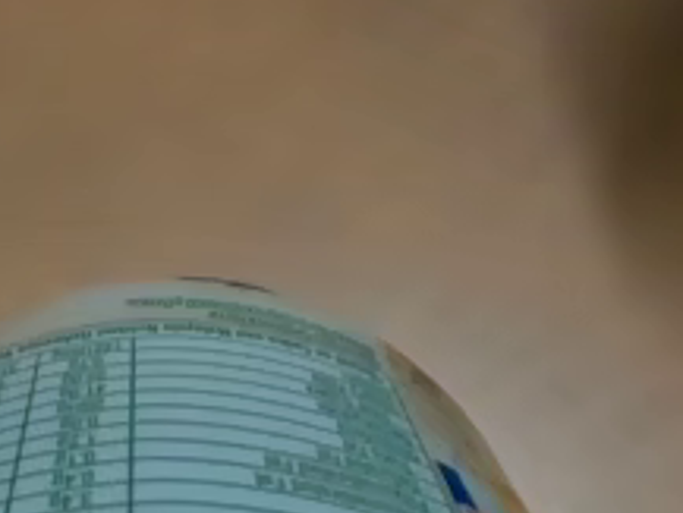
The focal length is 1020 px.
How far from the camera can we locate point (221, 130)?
0.219 metres

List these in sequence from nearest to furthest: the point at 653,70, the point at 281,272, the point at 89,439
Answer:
the point at 89,439, the point at 653,70, the point at 281,272

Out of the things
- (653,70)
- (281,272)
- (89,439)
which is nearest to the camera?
(89,439)

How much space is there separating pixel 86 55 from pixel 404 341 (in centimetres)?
9.6

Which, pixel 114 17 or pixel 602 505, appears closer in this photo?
pixel 602 505

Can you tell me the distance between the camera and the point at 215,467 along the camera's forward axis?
0.065 m

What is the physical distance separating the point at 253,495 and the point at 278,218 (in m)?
0.154

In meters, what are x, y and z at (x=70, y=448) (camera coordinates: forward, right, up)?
(0.066, -0.018, -0.013)

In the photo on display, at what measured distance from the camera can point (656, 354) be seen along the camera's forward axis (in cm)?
19.4

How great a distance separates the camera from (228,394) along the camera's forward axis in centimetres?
7.3

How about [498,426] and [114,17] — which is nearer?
[498,426]

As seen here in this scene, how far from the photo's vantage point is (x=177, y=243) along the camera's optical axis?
0.730 feet

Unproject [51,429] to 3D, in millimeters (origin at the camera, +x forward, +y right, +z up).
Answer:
(69, -20, -12)

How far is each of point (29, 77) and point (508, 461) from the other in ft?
0.446

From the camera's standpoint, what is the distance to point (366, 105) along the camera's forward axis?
210 millimetres

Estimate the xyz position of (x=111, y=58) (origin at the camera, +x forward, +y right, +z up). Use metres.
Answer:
(0.227, -0.052, 0.044)

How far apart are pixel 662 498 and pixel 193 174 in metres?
0.111

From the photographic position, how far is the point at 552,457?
199 millimetres

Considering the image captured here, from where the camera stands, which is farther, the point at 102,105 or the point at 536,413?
the point at 102,105

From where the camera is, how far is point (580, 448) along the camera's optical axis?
0.649ft

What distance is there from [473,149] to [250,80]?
49 mm

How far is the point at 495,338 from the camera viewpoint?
202mm
